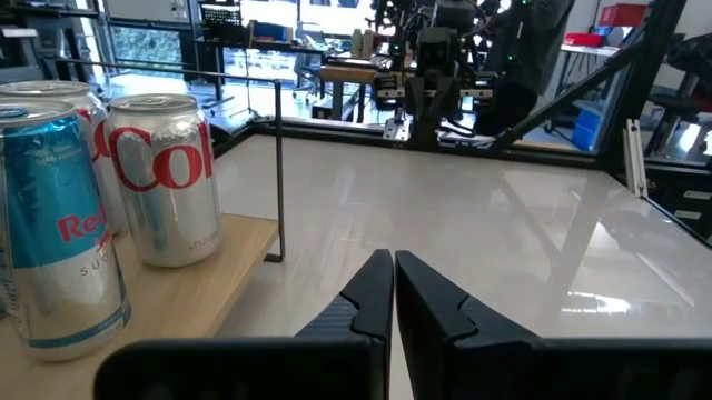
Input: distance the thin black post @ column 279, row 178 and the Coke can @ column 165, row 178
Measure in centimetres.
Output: About 11.5 centimeters.
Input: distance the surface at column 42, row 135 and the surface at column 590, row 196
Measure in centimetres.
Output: About 68.3 centimeters.
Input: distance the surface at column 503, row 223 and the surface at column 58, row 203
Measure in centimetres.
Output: About 46.5 centimeters.
